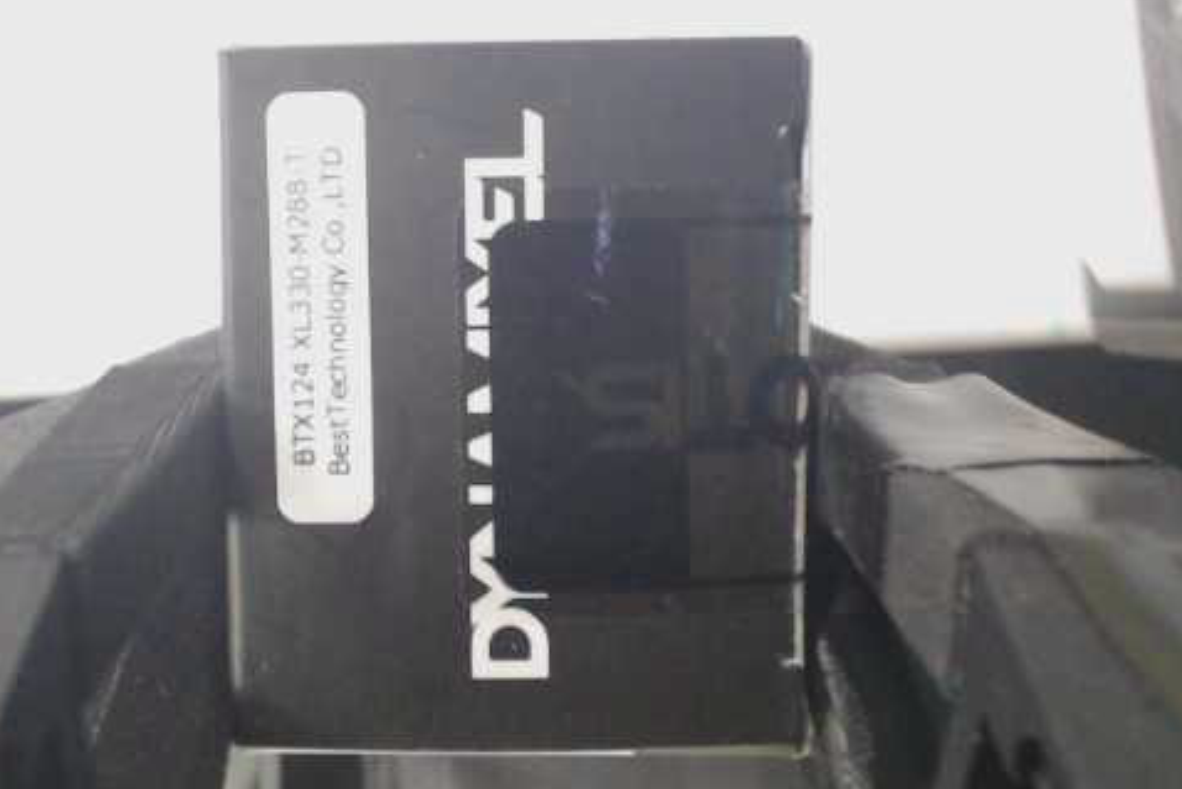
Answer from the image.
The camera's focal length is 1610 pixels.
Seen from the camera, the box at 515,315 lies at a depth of 5.3 inches.
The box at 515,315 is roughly 1.9 inches across.
